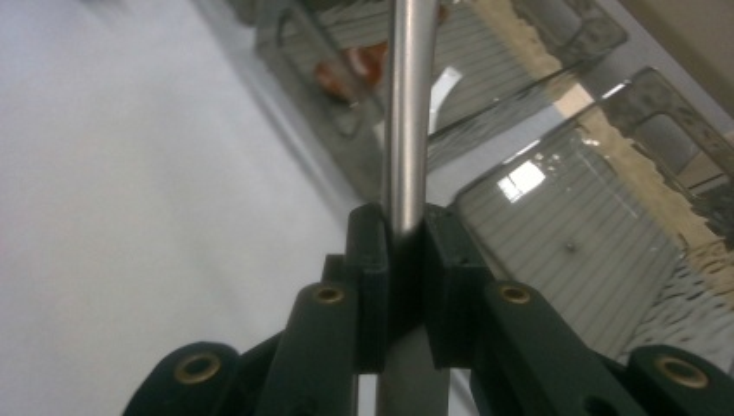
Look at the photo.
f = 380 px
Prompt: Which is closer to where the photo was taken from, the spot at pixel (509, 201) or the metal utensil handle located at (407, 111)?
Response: the metal utensil handle located at (407, 111)

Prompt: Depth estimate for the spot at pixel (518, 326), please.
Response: 63 millimeters

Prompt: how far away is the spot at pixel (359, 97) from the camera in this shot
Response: 197 millimeters

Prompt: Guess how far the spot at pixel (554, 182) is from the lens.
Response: 316 millimeters

